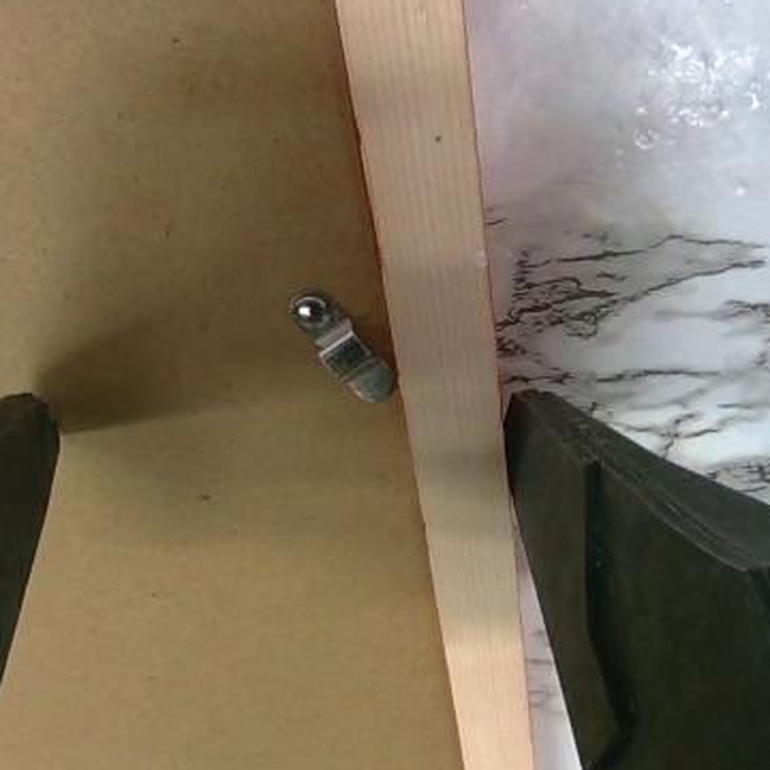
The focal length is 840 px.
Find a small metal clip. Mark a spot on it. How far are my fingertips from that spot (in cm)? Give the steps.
Where the fingertips would meet: at (277, 415), depth ≈ 14.9 cm
Small metal clip: at (317, 315), depth ≈ 14.3 cm
Ahead = object depth − fingertip depth = 14.3 − 14.9 = -0.6 cm
Right of the fingertips ≈ 0.7 cm
Down from the fingertips ≈ -1.8 cm
Distance = √(ahead² + right² + down²) = √((-0.6)² + 0.7² + (-1.8)²) = 2.0 cm
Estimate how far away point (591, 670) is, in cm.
10.7
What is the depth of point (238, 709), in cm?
19.7
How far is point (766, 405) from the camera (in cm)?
15.0
